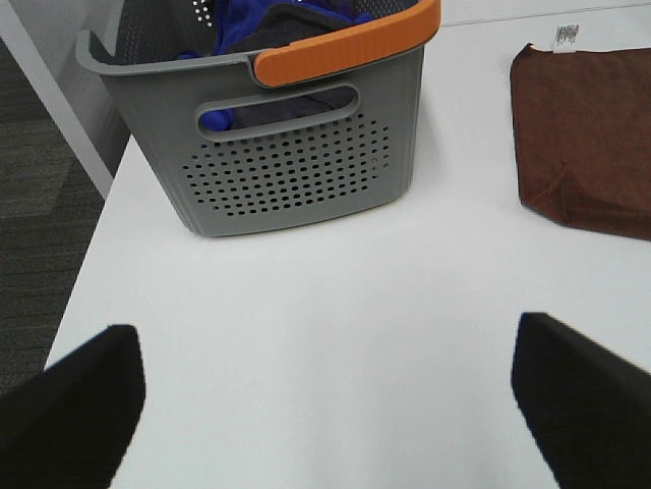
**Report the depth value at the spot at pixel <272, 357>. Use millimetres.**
Roughly 394 millimetres.

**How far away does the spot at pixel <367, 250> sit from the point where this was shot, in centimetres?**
It's roughly 45.4 centimetres from the lens.

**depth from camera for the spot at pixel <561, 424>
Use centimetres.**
I'd say 10.1 centimetres.

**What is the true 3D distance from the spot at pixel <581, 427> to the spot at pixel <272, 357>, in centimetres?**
Roughly 31.9 centimetres in a straight line.

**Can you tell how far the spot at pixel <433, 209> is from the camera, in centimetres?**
47.8 centimetres, roughly.

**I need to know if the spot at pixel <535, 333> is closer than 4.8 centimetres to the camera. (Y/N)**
N.

